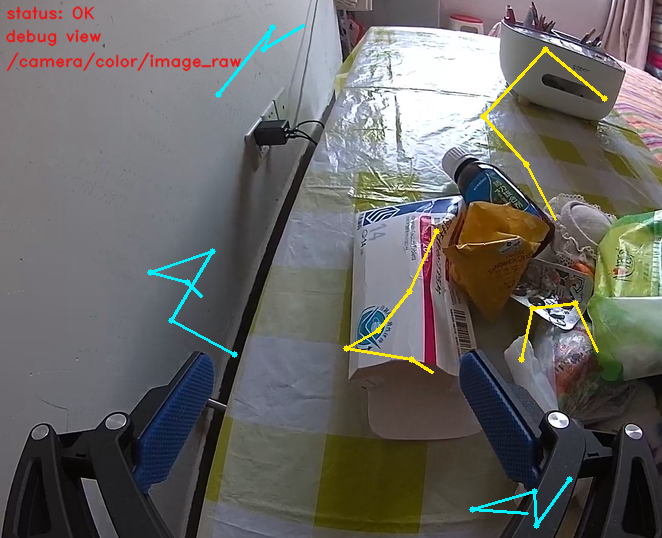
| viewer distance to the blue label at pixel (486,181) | 8.1 inches |
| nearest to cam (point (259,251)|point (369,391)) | point (369,391) |
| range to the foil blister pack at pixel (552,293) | 6.4 inches |
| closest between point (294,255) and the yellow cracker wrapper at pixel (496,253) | the yellow cracker wrapper at pixel (496,253) |
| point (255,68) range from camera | 21.8 inches |
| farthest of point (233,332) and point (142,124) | point (233,332) |
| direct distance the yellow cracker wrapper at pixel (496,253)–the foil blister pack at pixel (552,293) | 2.4 inches |
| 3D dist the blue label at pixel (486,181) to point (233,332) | 20.6 inches |
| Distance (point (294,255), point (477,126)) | 11.0 inches |
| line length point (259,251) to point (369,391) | 21.9 inches |
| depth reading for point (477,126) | 12.7 inches |
